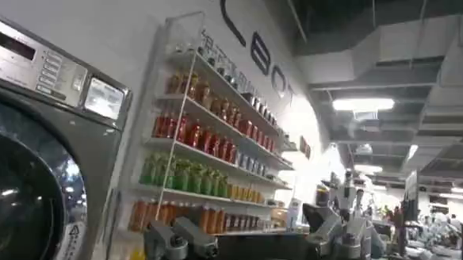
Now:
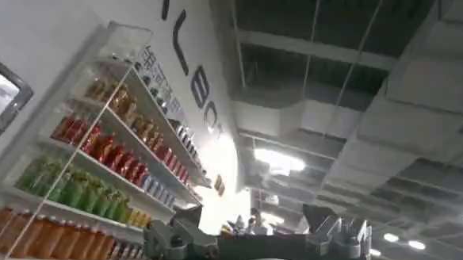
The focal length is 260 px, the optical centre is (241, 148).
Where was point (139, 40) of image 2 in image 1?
[194, 26]
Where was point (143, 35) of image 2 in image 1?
[196, 19]
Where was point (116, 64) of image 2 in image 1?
[182, 56]
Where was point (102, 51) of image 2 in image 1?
[167, 48]
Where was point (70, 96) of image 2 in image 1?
[155, 97]
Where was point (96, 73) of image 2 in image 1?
[168, 70]
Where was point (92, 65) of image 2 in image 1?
[163, 64]
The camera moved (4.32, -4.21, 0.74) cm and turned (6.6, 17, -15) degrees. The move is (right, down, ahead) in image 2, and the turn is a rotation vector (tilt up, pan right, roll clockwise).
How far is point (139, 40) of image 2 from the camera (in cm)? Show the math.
Same point in image 1: (194, 26)
Lens distortion: small
Without the rotation = (194, 26) rotated by (-6.6, -17, 15) degrees = (145, 34)
Disparity in x = 145 - 139 = 6 px, too small to triangulate
Depth ~ 164.3 cm
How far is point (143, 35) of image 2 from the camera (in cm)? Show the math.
Same point in image 1: (196, 19)
Lens distortion: small
Without the rotation = (196, 19) rotated by (-6.6, -17, 15) degrees = (149, 28)
Disparity in y = 28 - 35 = -7 px, too small to triangulate
Depth ~ 162.3 cm
